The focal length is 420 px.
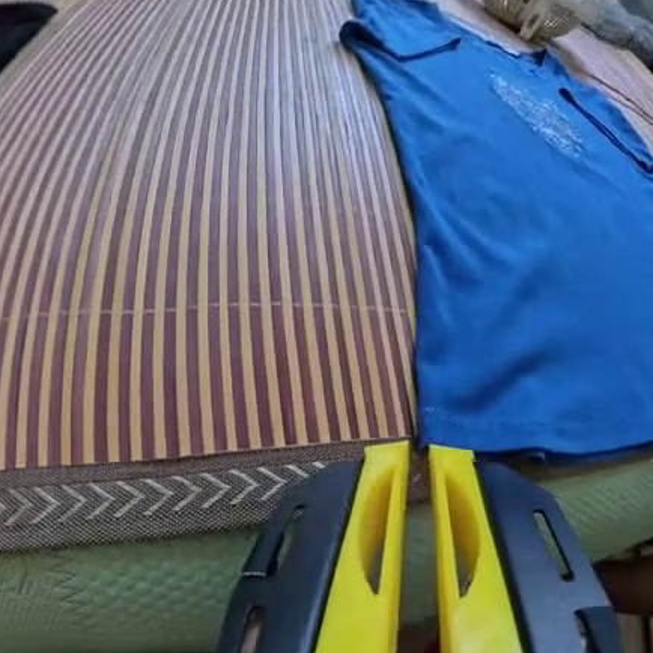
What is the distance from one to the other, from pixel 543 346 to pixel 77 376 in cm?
44.8

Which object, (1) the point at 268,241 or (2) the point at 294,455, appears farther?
(1) the point at 268,241

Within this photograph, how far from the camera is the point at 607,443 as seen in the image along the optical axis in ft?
1.283

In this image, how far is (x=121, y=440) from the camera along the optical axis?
28.1 cm

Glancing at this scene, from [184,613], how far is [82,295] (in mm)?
261

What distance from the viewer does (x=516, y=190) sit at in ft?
1.850

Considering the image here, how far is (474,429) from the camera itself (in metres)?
0.353

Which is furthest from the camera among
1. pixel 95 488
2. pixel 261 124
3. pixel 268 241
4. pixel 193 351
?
pixel 261 124

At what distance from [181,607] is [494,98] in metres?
0.873

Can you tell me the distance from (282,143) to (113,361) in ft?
0.972

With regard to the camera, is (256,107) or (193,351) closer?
(193,351)

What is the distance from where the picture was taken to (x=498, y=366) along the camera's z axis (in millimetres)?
396

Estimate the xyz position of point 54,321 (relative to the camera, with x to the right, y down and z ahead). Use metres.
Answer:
(-0.216, -0.017, 0.310)

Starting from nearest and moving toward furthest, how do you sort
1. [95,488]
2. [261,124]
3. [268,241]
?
[95,488] → [268,241] → [261,124]

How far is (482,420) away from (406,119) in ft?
1.359

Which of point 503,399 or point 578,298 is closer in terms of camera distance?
point 503,399

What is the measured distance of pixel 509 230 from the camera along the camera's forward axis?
20.06 inches

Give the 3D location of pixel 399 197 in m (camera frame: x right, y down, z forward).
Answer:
(0.077, -0.148, 0.475)

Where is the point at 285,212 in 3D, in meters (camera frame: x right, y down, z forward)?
(-0.041, -0.111, 0.416)

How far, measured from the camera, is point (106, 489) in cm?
25.9

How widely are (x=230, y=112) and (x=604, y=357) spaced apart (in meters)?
0.538

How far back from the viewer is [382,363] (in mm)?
362

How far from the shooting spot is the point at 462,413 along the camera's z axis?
358 millimetres
